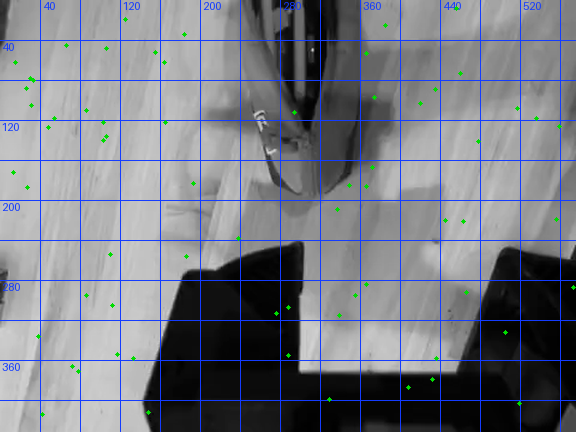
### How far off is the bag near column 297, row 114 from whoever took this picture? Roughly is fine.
The distance from the camera to the bag near column 297, row 114 comes out to 33 cm.

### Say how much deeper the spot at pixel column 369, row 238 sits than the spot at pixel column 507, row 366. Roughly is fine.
From the camera, the spot at pixel column 369, row 238 is more distant than the spot at pixel column 507, row 366 by 7 cm.

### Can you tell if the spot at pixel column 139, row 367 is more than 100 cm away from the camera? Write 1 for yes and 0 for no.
0

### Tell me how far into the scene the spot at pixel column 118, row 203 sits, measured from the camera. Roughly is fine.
As far as I can tell, the spot at pixel column 118, row 203 is 44 cm from the camera.

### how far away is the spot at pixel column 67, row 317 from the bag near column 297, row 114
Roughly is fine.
The vector from the bag near column 297, row 114 to the spot at pixel column 67, row 317 has a length of 32 cm.

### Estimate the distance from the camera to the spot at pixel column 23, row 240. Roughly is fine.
Looking through the camera, the spot at pixel column 23, row 240 is about 44 cm away.

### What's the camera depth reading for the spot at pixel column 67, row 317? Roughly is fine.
The estimated depth of the spot at pixel column 67, row 317 from the camera is 45 cm.

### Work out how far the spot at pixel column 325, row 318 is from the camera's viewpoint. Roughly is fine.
Seen from the camera, the spot at pixel column 325, row 318 lies at a depth of 45 cm.

